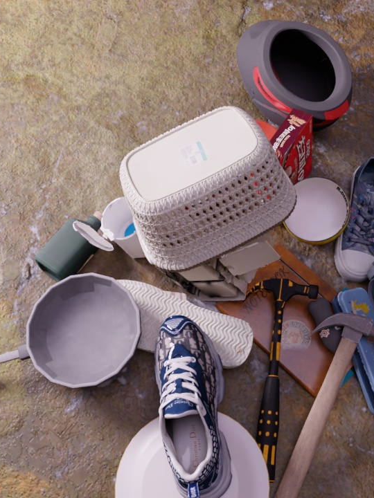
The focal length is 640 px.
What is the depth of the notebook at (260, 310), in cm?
106.5
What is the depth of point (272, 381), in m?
0.981
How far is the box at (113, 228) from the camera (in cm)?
101.9
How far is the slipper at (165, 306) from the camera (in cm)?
101.9
